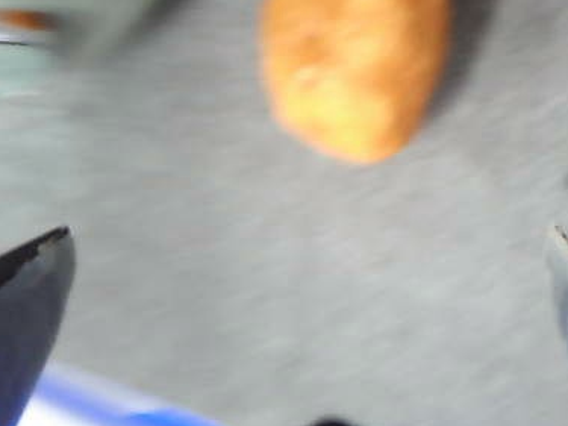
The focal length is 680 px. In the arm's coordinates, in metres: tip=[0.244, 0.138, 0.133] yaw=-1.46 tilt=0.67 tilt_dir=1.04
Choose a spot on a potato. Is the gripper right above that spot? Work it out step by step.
Potato: at (358, 15)
Where the gripper would land: (323, 246)
Gap right in the image ≈ -0.033 m, after correcting for the viewing angle (in raw pixels, the point is right of the landing spot)
Gap up in the image ≈ 0.058 m
Image right, in the arm's axes = (cos(yaw), sin(yaw)) = (cos(-1.46), sin(-1.46)) = (0.111, -0.994)
Image up, in the arm's axes = (-sin(yaw), cos(yaw)) = (0.994, 0.111)
Move = gap right × image right + gap up × image up = -0.033 × (0.111, -0.994) + 0.058 × (0.994, 0.111) = (0.054, 0.039) m
Goal = tip + move = (0.244, 0.138) + (0.054, 0.039) = (0.298, 0.177) m
Length of the move = √(0.054² + 0.039²) = 0.067 m
Lined up (within 0.02 m)? 0.067 ≥ 0.02, so no
